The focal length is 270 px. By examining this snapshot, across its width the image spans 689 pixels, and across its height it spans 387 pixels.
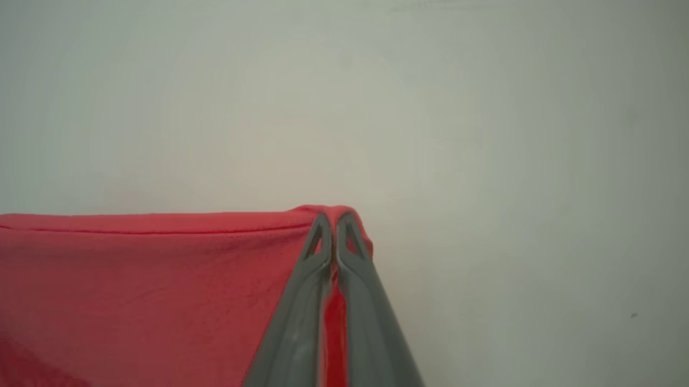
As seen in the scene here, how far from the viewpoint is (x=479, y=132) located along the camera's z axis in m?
0.278

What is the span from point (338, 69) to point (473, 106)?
0.502 feet

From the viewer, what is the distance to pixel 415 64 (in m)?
0.278

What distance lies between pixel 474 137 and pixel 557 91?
0.089 metres

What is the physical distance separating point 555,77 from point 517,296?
0.240 meters

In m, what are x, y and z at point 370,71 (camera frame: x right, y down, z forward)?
(0.028, -0.157, 0.290)

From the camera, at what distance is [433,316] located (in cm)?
32.8

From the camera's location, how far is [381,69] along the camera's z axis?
28.6 centimetres

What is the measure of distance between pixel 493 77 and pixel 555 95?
0.063 meters

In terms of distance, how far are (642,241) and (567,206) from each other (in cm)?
7.5

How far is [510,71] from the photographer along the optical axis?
0.262 m

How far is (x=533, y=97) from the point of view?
10.28 inches

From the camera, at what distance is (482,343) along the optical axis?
0.319m

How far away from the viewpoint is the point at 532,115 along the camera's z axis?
26.4cm

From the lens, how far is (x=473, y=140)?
0.281 metres

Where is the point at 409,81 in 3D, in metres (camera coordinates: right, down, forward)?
(0.069, -0.143, 0.282)

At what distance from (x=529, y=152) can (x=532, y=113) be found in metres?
0.040

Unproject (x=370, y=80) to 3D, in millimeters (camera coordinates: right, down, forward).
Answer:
(27, -148, 291)
